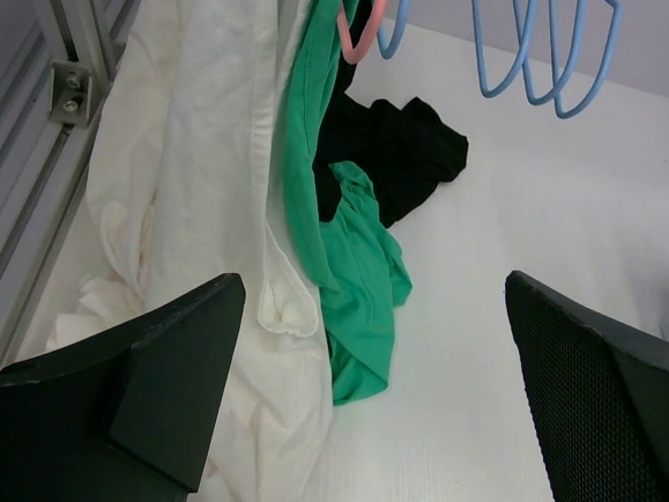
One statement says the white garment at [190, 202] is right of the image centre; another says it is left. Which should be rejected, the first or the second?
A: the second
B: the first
B
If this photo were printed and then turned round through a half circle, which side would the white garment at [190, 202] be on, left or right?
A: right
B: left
A
